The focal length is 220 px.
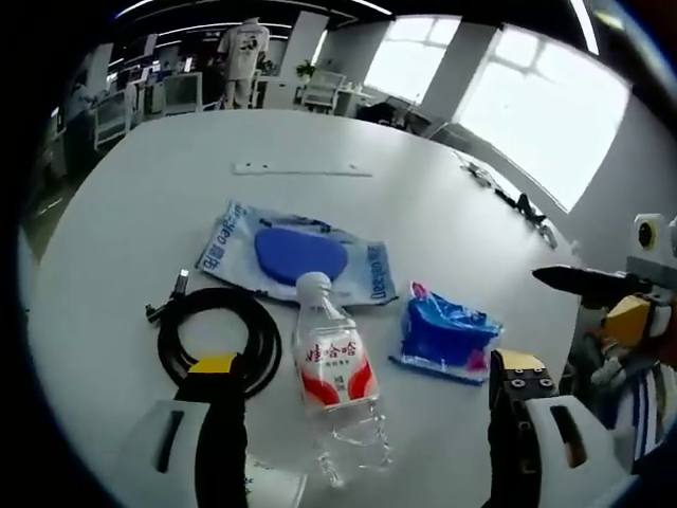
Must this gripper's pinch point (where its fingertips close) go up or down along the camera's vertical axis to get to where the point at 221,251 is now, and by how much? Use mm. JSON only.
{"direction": "up", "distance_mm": 61}

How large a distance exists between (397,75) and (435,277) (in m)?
3.902

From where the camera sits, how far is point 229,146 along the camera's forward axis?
1.297 ft

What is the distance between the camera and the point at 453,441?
0.154 metres

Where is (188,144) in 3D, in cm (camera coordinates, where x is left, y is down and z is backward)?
(41.2, -27.9, -36.2)

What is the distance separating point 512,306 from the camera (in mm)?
331

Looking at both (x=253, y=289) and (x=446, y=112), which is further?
(x=446, y=112)

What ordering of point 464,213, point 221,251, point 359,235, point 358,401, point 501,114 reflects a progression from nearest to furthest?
point 358,401 < point 221,251 < point 359,235 < point 464,213 < point 501,114

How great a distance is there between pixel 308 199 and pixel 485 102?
2719 millimetres

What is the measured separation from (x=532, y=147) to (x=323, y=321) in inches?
99.22

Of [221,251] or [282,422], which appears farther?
[221,251]

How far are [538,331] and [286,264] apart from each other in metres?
0.447

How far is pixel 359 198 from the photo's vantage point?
1.277ft

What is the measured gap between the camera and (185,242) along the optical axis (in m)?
0.208

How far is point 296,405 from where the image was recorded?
148 mm

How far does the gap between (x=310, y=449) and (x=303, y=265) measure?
0.181 m

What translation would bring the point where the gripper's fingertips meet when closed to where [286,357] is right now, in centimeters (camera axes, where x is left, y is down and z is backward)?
(6.2, 3.3, -4.9)

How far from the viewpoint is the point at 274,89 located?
6.772 feet

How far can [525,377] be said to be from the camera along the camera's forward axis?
0.066m

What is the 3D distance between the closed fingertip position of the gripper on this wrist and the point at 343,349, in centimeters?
2.1

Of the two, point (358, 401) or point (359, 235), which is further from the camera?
point (359, 235)

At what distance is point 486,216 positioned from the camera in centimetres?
57.9

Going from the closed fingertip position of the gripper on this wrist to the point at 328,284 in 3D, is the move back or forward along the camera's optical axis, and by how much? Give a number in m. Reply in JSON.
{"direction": "forward", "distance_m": 0.070}

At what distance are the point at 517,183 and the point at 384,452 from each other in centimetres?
241.6

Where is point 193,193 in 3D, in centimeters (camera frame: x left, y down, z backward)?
(26.1, -10.6, -26.5)

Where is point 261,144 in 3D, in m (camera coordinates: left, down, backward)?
(0.233, -0.274, -0.438)

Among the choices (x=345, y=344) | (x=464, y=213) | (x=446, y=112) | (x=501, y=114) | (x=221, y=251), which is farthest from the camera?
(x=446, y=112)
